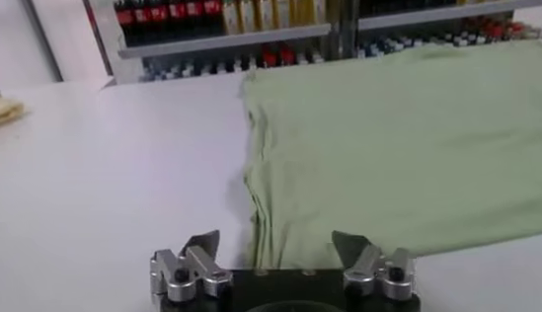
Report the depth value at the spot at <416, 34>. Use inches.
63.3 in.
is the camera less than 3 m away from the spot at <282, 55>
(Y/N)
Y.
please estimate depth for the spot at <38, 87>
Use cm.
67.9 cm.
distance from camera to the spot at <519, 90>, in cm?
44.3 cm.
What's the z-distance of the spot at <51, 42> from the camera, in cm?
195.2 cm.
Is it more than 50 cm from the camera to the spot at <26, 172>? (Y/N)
N.
